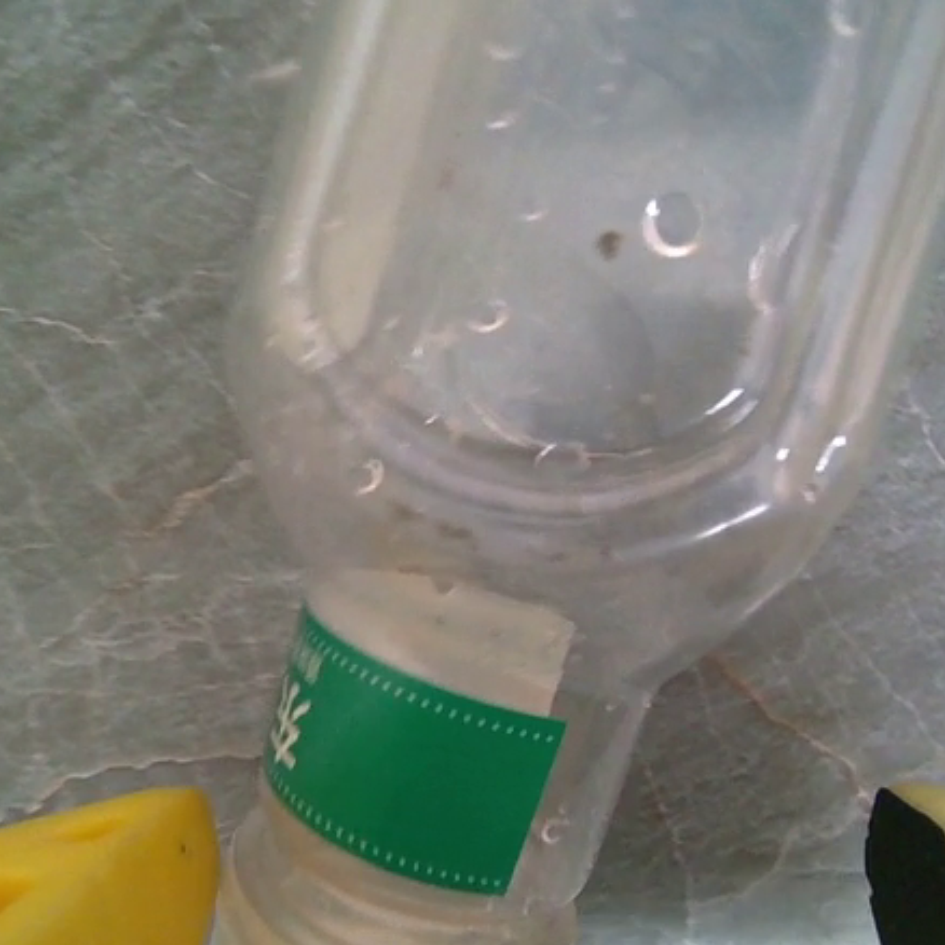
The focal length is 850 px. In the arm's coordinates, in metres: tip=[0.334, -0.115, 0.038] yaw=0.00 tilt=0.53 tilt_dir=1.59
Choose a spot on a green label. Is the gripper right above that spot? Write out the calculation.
Green label: pixel (423, 777)
Where the gripper would land: (531, 833)
Error right in the picture ≈ -0.009 m
Error up in the picture ≈ 0.011 m
Picture right, in the arm's axes = (cos(yaw), sin(yaw)) = (cos(0.00), sin(0.00)) = (1.000, 0.000)
Picture up, in the arm's axes = (-sin(yaw), cos(yaw)) = (0.000, 1.000)
Move = error right · picture right + error up · picture up = -0.009 · (1.000, 0.000) + 0.011 · (0.000, 1.000) = (-0.009, 0.011) m
New position = tip + move = (0.334, -0.115) + (-0.009, 0.011) = (0.325, -0.104) m
Distance to move = √((-0.009)² + 0.011²) = 0.014 m
Lined up (within 0.02 m)? 0.014 < 0.02, so yes
